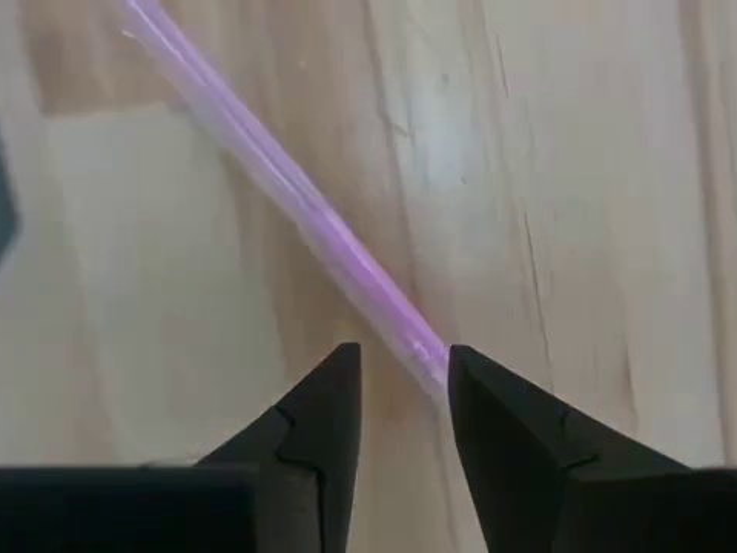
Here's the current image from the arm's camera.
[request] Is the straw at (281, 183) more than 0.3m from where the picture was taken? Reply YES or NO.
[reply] NO.
